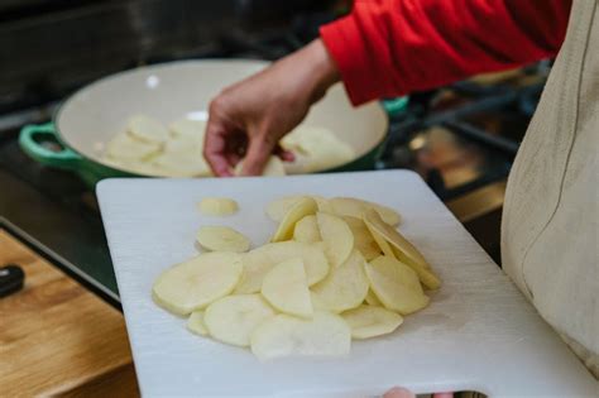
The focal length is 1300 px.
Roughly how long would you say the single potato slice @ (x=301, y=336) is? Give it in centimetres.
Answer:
Estimated 7.1 cm.
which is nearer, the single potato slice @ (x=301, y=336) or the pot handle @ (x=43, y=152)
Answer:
Closer: the single potato slice
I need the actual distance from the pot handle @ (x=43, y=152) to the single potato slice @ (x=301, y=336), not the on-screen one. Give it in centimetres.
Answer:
Around 39.5 cm.
